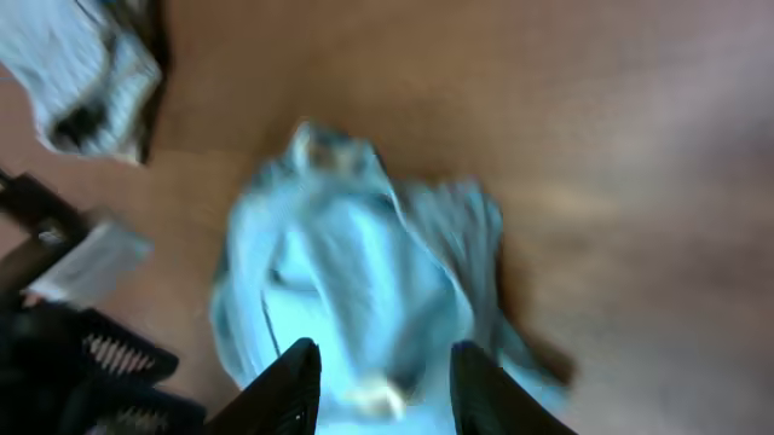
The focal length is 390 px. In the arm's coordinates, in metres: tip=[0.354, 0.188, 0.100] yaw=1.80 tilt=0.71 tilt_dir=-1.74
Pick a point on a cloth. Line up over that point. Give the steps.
Cloth: pixel (356, 271)
Spot straight below the gripper: (534, 259)
Gap right in the picture ≈ -0.057 m
Gap up in the picture ≈ -0.002 m
Picture right, in the arm's axes = (cos(yaw), sin(yaw)) = (cos(1.80), sin(1.80)) = (-0.227, 0.974)
Picture up, in the arm's axes = (-sin(yaw), cos(yaw)) = (-0.974, -0.227)
Move = gap right × picture right + gap up × picture up = -0.057 × (-0.227, 0.974) + (-0.002) × (-0.974, -0.227) = (0.015, -0.055) m
New position = tip + move = (0.354, 0.188) + (0.015, -0.055) = (0.369, 0.133) m
Distance to move = √(0.015² + (-0.055)²) = 0.057 m
Already lined up (within 0.02 m)? 0.057 ≥ 0.02, so no
